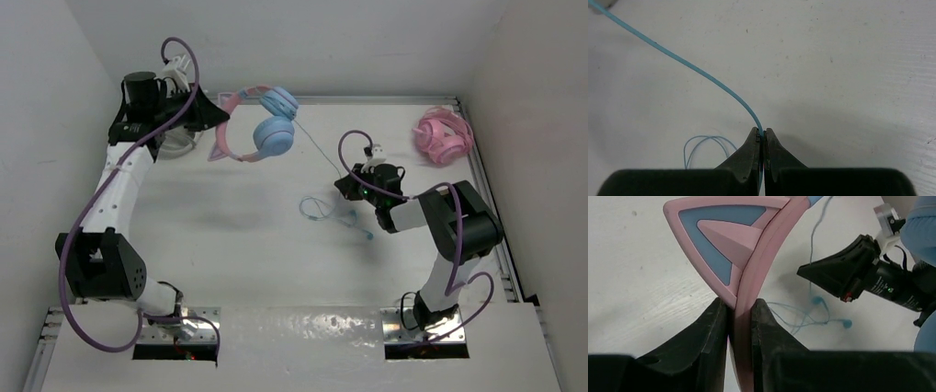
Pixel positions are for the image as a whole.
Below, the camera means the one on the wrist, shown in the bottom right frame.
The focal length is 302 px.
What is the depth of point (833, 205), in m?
0.687
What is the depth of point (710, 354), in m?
0.087
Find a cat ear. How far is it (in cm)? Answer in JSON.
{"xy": [722, 233], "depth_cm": 13.2}
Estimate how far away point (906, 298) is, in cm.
46.3
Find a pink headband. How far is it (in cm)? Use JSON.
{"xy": [768, 236], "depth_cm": 13.2}
